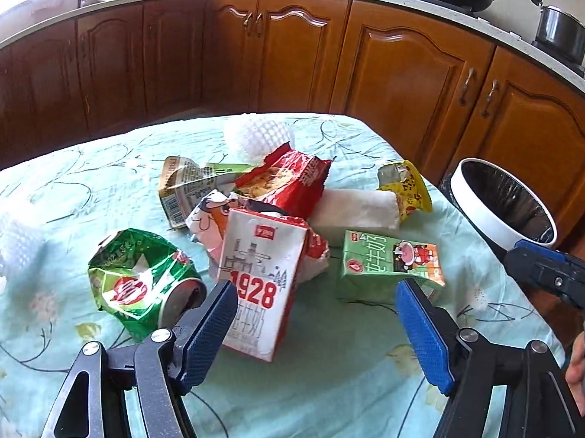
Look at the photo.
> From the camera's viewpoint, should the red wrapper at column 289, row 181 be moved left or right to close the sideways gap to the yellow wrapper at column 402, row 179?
Right
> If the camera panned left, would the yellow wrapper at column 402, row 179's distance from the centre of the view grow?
Yes
